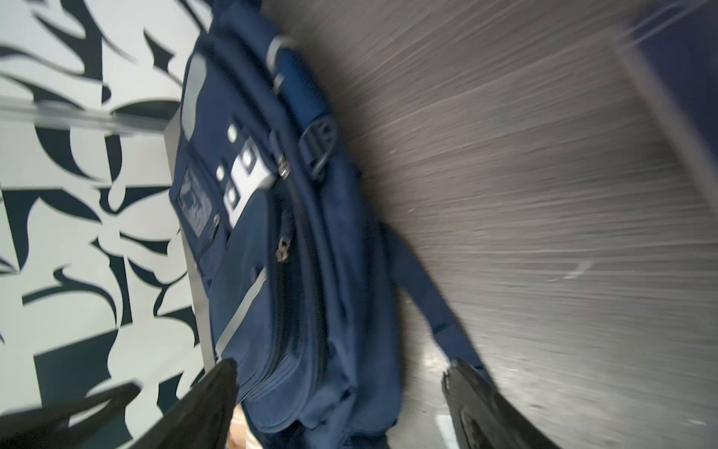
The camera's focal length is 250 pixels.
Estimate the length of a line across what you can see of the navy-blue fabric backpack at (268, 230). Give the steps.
True span ≈ 42.8 cm
Edge pixels: (184, 87), (386, 429)
Apparent span = √((386 − 184)² + (429 − 87)²) = 397 px
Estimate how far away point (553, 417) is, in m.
0.151
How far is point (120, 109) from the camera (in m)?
0.598
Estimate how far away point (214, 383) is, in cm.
7.8
